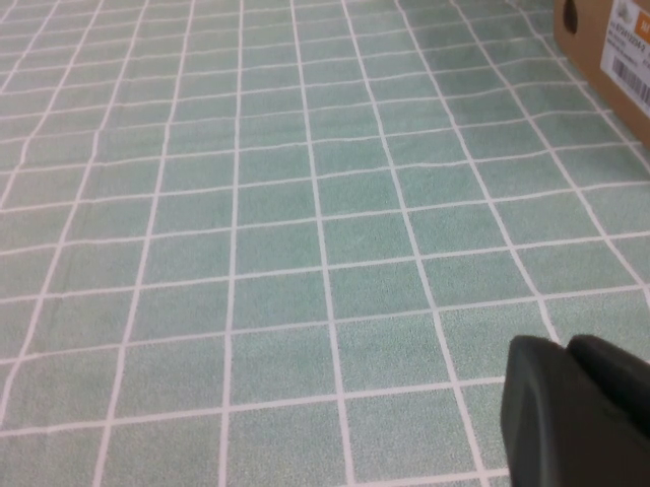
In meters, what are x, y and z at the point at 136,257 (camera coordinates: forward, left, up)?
(0.321, 0.096, -0.003)

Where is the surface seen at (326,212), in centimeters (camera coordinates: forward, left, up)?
(33.4, -0.3, 2.2)

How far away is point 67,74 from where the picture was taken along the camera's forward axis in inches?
19.23

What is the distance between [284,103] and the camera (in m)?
0.427

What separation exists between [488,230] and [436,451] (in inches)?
5.05

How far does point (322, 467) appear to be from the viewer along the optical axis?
22.5 centimetres

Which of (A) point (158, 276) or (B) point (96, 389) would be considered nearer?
(B) point (96, 389)

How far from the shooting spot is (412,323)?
0.271 m

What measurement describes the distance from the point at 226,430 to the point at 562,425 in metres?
0.180

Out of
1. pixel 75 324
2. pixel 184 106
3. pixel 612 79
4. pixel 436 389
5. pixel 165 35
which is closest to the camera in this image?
pixel 436 389

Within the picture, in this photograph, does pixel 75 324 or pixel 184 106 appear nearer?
pixel 75 324

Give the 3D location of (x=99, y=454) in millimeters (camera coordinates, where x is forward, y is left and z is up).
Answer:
(237, 85, -78)

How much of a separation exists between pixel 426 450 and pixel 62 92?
1.271 feet

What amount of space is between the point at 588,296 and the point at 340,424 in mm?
125

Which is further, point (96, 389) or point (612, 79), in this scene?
point (612, 79)

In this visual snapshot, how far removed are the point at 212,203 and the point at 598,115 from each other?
0.243 metres

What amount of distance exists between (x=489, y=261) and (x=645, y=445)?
0.738ft

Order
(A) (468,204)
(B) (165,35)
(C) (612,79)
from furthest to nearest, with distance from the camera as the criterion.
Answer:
(B) (165,35) → (C) (612,79) → (A) (468,204)

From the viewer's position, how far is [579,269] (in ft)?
0.939

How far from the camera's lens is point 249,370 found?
0.851 ft

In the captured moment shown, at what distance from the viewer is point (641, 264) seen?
0.934 feet

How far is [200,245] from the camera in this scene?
12.74 inches

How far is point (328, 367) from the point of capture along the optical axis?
10.12 inches
